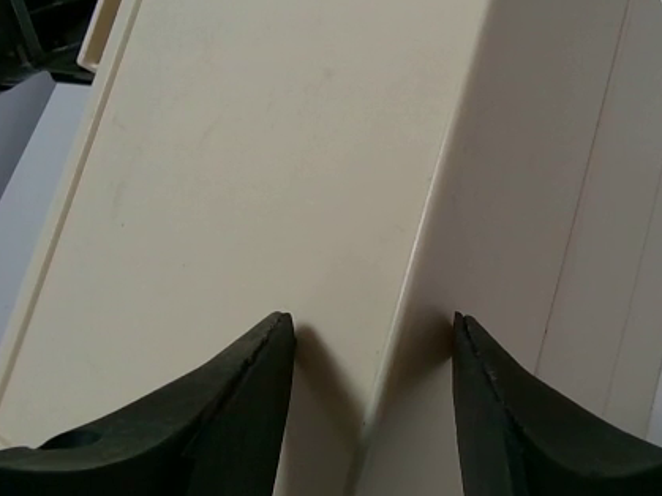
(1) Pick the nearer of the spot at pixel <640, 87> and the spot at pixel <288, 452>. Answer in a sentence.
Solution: From the camera's viewpoint, the closer of the spot at pixel <640, 87> and the spot at pixel <288, 452> is the spot at pixel <288, 452>.
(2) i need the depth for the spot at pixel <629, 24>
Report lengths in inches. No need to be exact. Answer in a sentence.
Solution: The image puts the spot at pixel <629, 24> at a depth of 7 inches.
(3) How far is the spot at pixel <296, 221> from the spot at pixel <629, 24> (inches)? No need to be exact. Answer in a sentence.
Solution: Measured in 3D, the distance from the spot at pixel <296, 221> to the spot at pixel <629, 24> is 5 inches.
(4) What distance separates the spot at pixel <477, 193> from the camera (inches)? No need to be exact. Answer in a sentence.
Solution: From the viewpoint of this photo, the spot at pixel <477, 193> is 5 inches away.
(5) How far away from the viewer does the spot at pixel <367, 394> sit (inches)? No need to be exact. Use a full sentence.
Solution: The distance from the camera to the spot at pixel <367, 394> comes out to 5 inches.
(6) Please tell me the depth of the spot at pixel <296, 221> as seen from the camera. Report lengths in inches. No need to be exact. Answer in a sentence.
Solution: The spot at pixel <296, 221> appears at a camera distance of 6 inches.
